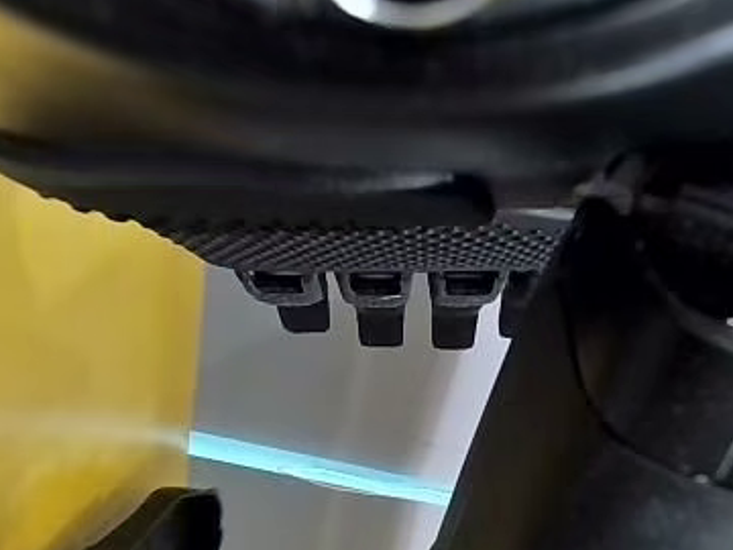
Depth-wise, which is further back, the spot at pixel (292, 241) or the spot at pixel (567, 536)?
It's the spot at pixel (292, 241).
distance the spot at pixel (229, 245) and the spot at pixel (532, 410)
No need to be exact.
Close to 2 inches.
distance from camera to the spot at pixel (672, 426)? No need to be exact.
Somewhere near 2 inches.
